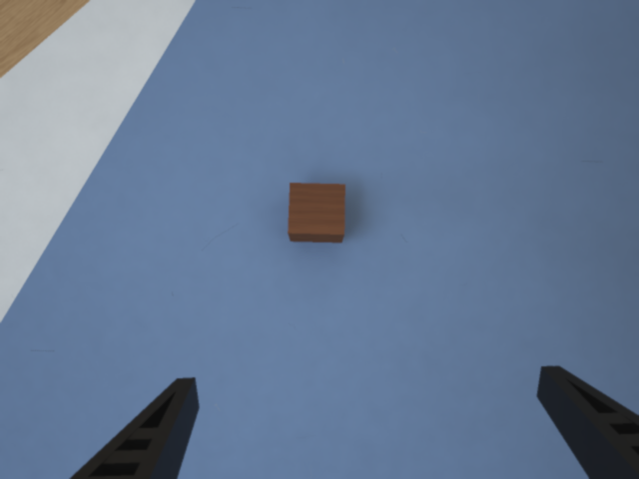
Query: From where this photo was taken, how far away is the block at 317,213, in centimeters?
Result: 21.6 centimeters
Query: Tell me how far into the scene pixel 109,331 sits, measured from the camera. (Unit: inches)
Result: 8.9 inches
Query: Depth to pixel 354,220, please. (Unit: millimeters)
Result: 239 millimeters
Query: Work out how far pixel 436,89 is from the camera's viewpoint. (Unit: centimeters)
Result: 25.3 centimeters
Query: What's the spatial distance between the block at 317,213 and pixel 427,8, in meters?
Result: 0.144 meters
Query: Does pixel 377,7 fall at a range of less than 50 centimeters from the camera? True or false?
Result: True
